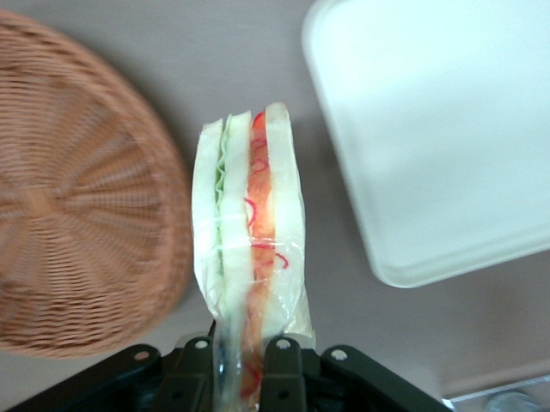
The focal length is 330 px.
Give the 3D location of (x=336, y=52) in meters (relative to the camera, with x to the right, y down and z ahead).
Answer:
(0.047, -0.125, 0.264)

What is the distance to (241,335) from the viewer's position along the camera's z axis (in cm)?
12.2

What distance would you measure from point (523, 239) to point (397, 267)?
0.120 meters

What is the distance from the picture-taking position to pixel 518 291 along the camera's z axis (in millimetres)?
335

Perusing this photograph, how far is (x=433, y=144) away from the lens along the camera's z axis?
287 millimetres

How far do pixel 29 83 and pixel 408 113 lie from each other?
0.310m

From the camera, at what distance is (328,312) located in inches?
13.78

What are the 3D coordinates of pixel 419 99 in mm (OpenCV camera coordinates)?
(118, -92, 274)

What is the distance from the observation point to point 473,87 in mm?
270

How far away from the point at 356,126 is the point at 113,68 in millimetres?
207

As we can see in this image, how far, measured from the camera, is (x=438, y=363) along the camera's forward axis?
1.213ft

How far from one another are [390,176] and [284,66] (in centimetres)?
13.1

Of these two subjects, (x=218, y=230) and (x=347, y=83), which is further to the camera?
(x=347, y=83)

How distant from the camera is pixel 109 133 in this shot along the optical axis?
277mm

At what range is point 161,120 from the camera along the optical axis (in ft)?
0.937

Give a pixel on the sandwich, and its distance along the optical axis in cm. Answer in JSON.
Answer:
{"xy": [250, 258], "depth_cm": 13.0}
